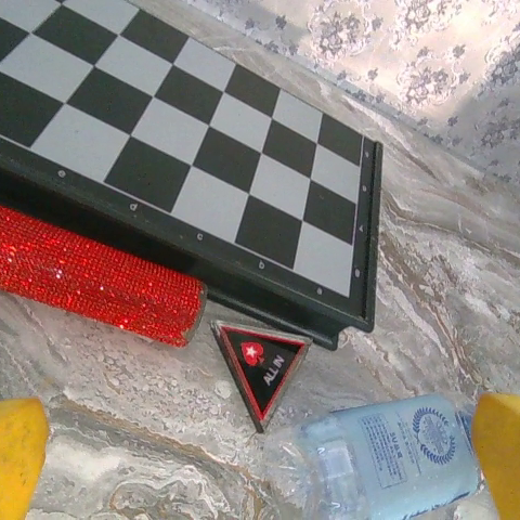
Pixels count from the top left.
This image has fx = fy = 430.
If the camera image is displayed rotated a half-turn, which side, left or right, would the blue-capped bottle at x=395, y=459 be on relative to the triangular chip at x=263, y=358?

left

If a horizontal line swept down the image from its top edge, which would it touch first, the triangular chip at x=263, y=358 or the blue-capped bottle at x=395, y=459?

the triangular chip

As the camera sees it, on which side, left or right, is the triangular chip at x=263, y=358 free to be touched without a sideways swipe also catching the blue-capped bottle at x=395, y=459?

left

